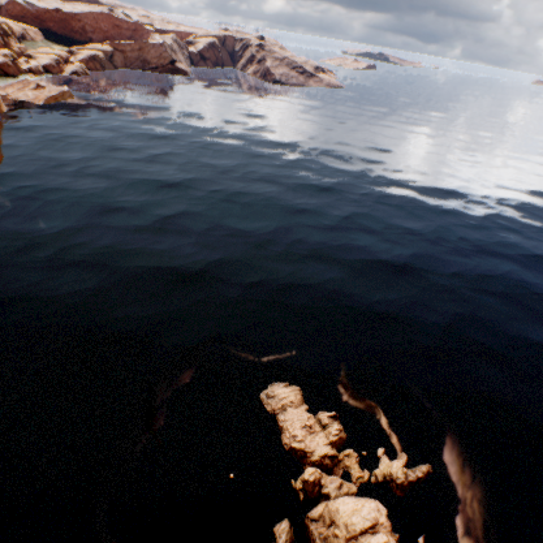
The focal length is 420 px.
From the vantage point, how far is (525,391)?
27.3 m

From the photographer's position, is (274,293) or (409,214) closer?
(274,293)

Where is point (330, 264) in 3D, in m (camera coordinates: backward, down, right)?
(-38.69, -0.59, 5.46)

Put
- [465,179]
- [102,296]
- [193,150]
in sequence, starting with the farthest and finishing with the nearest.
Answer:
[465,179] > [193,150] > [102,296]

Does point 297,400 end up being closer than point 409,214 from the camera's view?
Yes

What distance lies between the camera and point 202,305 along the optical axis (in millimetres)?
31077

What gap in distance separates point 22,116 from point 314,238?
52899 mm

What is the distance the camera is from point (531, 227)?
53.8m

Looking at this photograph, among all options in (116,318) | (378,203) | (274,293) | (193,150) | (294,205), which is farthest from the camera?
(193,150)

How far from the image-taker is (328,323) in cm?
3107

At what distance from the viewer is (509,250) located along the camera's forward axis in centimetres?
4658

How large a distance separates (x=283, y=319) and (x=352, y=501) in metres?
14.8

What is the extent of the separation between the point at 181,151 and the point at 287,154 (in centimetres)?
1669

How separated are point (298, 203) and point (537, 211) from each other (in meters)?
35.9

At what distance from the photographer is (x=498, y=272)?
1637 inches

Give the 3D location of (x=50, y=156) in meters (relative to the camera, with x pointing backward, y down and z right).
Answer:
(-52.93, -14.19, -27.48)

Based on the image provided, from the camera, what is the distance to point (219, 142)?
67973mm

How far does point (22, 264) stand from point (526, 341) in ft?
130

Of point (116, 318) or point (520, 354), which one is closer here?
point (116, 318)

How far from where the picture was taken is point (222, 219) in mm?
43994

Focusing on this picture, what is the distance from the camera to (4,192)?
43.0 metres

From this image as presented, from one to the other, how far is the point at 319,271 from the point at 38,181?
106 ft

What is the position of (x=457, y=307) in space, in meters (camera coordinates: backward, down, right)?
(-35.13, 3.11, 15.87)
